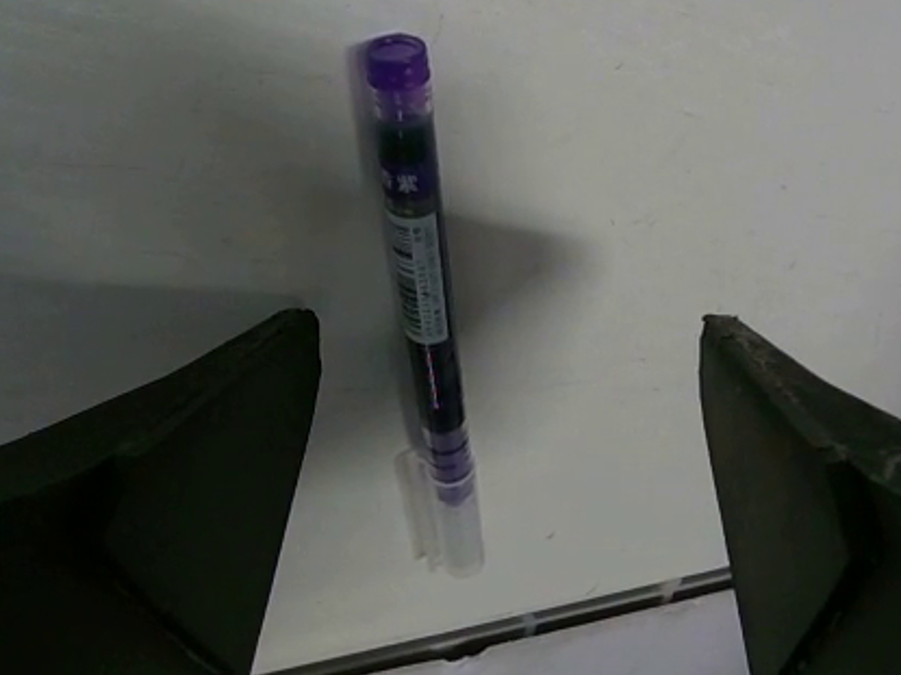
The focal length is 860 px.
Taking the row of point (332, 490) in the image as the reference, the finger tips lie above it.
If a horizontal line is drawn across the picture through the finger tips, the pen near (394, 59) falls above it.
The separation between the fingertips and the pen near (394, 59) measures 5 cm.
